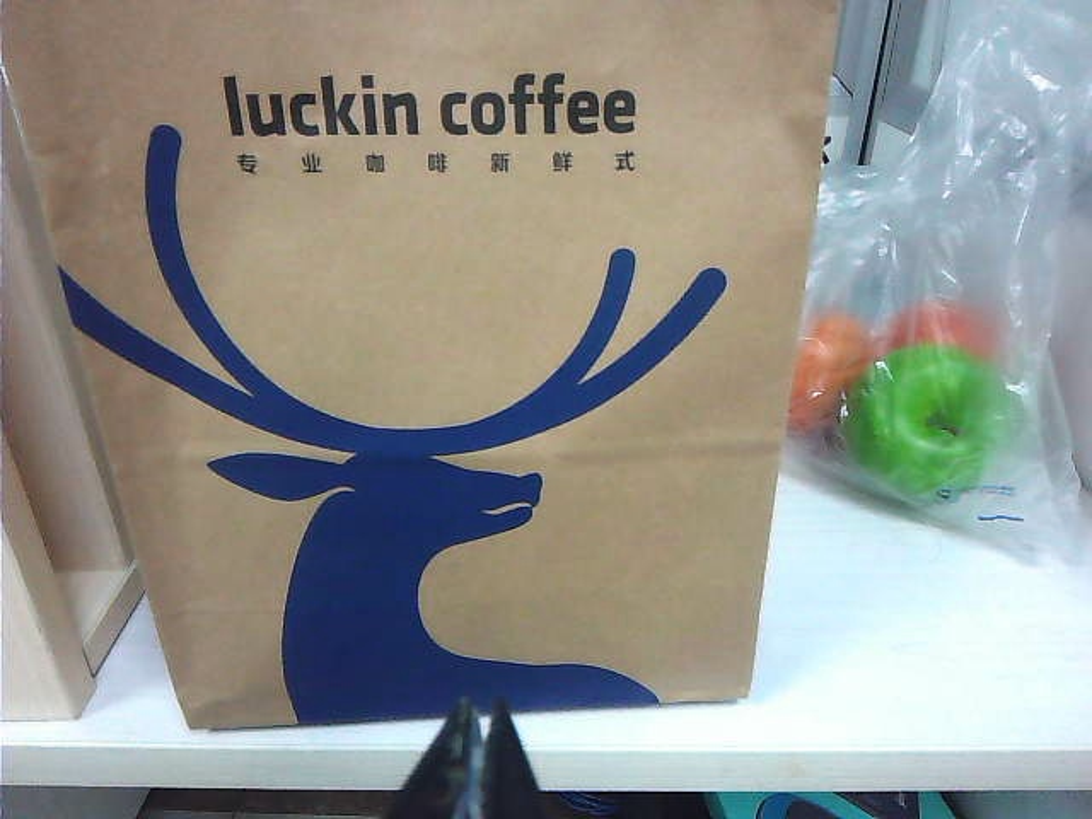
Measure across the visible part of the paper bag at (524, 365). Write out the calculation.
Real size ≈ 20.4 cm
Opposite edges: (82, 365), (789, 365)
Apparent size = 789 − 82 = 707 px
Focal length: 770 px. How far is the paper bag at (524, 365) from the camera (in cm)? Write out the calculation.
Depth = focal length × real size ÷ apparent size = 770 × 20.4 ÷ 707 = 22.2 cm
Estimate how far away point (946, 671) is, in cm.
32.6
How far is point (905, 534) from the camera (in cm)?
40.3
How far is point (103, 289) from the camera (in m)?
0.210
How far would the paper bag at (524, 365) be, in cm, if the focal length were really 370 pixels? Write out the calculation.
Depth = focal length × real size ÷ apparent size = 370 × 20.4 ÷ 707 = 10.7 cm
